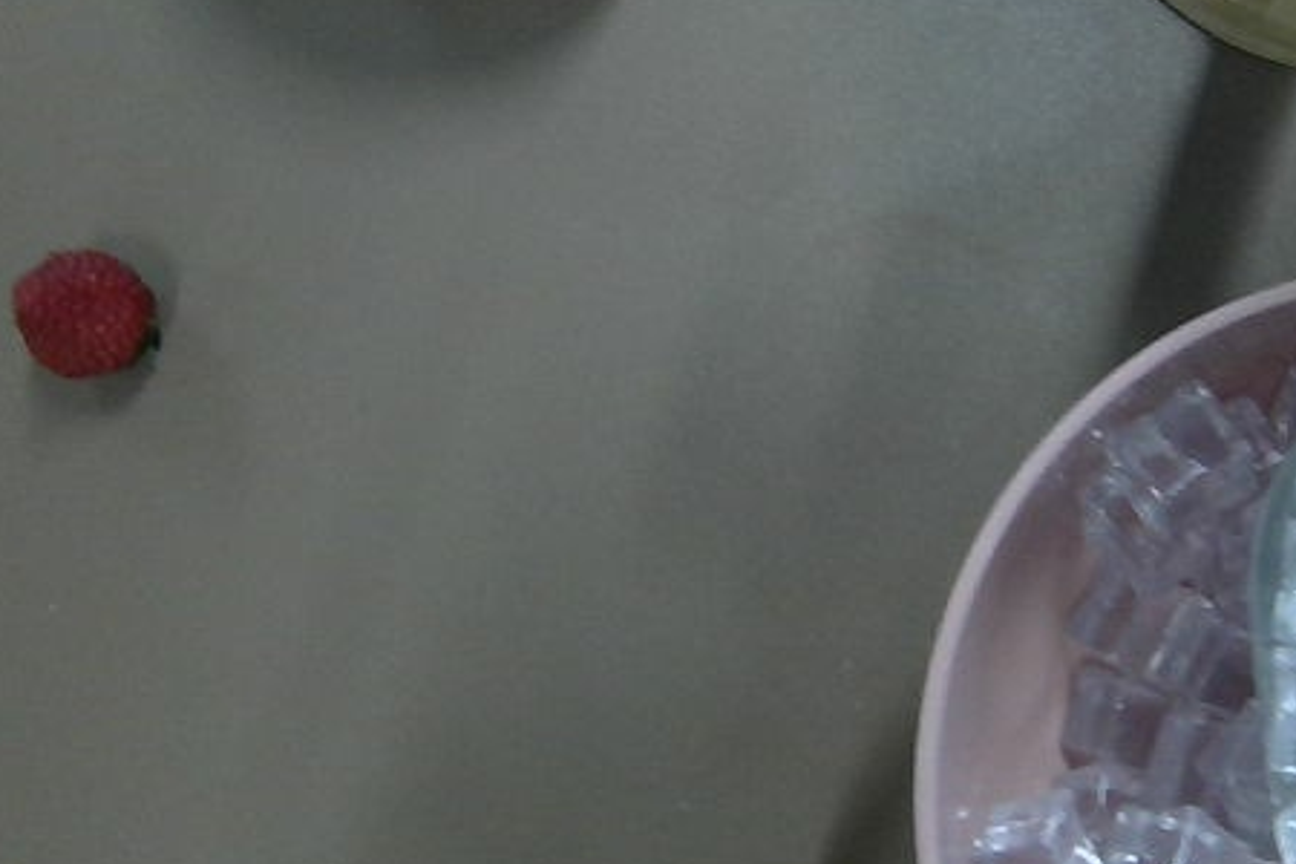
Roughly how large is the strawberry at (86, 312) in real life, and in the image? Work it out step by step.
Actual span ≈ 3.2 cm
Edges: (86, 249), (86, 378)
Span in the image = 378 - 249 = 129 px
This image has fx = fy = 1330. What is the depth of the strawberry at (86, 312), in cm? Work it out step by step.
Distance = focal length * actual span / span in the image = 1330 * 3.2 / 129 = 33.0 cm
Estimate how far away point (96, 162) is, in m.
0.36
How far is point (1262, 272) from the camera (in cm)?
35.0
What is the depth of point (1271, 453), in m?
0.28
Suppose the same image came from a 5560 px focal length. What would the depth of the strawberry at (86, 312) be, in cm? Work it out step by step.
Distance = focal length * actual span / span in the image = 5560 * 3.2 / 129 = 137.9 cm
